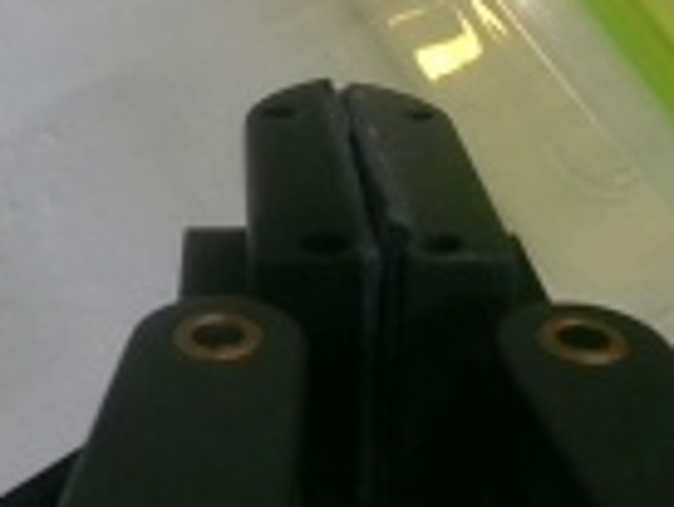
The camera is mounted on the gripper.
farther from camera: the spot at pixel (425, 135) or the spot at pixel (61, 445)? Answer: The spot at pixel (61, 445)
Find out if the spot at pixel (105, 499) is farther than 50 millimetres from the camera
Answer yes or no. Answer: Yes
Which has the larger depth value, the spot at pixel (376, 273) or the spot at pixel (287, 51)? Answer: The spot at pixel (287, 51)
